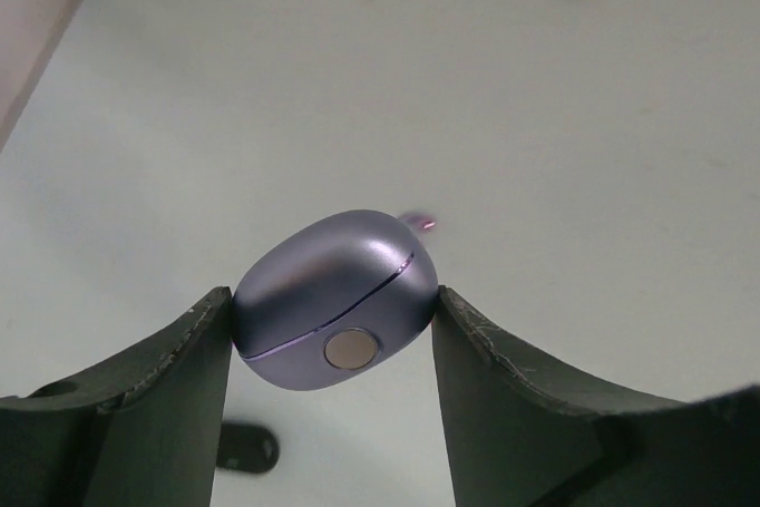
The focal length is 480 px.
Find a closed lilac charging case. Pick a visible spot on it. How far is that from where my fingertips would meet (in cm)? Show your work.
Where the fingertips would meet: pixel (338, 301), depth ≈ 14.9 cm
Closed lilac charging case: pixel (330, 272), depth ≈ 12.8 cm
Forward = object depth - fingertip depth = 12.8 - 14.9 = -2.1 cm
Right of the fingertips ≈ -0.2 cm
Down from the fingertips ≈ -1.0 cm
Distance = sqrt(forward^2 + right^2 + down^2) = sqrt((-2.1)^2 + (-0.2)^2 + (-1.0)^2) = 2.3 cm
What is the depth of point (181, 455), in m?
0.094
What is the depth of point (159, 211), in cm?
42.0
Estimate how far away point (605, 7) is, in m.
0.324
